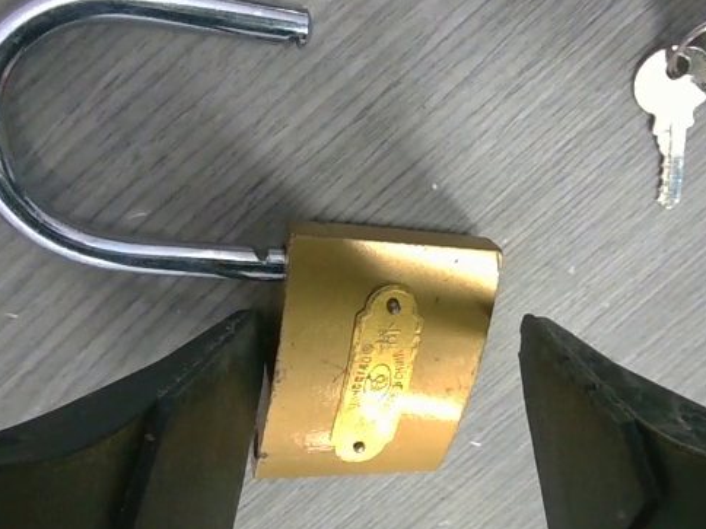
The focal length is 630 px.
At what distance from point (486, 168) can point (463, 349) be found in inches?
1.72

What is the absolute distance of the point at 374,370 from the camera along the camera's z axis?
0.138 metres

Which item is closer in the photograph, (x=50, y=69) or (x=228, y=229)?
(x=50, y=69)

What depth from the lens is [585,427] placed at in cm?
9.6

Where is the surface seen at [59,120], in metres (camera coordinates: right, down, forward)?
(-0.056, -0.028, 0.125)

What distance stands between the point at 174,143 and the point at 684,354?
0.541 ft

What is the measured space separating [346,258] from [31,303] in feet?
0.226

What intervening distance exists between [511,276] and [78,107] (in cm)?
10.9

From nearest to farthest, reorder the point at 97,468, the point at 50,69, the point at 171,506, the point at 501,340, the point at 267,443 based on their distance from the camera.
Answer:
the point at 97,468 < the point at 171,506 < the point at 50,69 < the point at 267,443 < the point at 501,340

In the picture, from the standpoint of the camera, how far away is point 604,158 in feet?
0.509

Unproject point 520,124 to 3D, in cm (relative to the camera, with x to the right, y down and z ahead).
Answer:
(4.0, -3.3, 14.6)

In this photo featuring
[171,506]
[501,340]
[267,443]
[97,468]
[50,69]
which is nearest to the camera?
[97,468]

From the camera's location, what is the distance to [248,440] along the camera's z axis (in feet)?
0.453

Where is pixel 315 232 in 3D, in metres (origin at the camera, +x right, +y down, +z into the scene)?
(-0.008, -0.007, 0.135)

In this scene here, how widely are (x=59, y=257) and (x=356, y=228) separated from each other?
6.3 cm

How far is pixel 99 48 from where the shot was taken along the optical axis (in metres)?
0.120

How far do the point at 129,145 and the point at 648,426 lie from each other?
10.7 centimetres

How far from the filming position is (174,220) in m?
0.139

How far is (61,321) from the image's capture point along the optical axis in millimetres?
144

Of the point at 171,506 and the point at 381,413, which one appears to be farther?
the point at 381,413

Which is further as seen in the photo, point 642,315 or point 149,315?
point 642,315

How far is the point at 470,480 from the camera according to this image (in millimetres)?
197

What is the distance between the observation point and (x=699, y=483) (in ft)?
0.196
